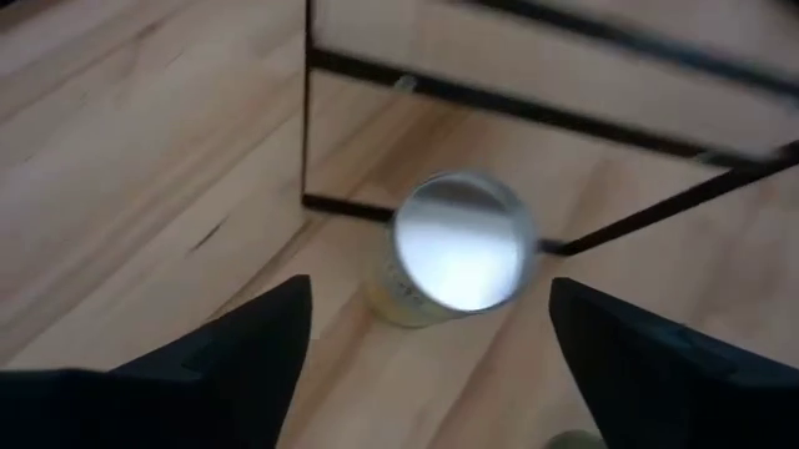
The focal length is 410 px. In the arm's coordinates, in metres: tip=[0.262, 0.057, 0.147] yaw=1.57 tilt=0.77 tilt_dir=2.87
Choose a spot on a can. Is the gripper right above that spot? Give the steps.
Can: pixel (465, 243)
Spot straight below the gripper: (355, 352)
Error right in the picture ≈ 0.035 m
Error up in the picture ≈ 0.040 m
Picture right, in the arm's axes = (cos(yaw), sin(yaw)) = (cos(1.57), sin(1.57)) = (0.001, 1.000)
Picture up, in the arm's axes = (-sin(yaw), cos(yaw)) = (-1.000, 0.001)
Move = error right × picture right + error up × picture up = 0.035 × (0.001, 1.000) + 0.040 × (-1.000, 0.001) = (-0.040, 0.035) m
Target = tip + move = (0.262, 0.057) + (-0.040, 0.035) = (0.222, 0.092) m
Distance to move = √((-0.040)² + 0.035²) = 0.053 m
Lined up (within 0.02 m)? 0.053 ≥ 0.02, so no
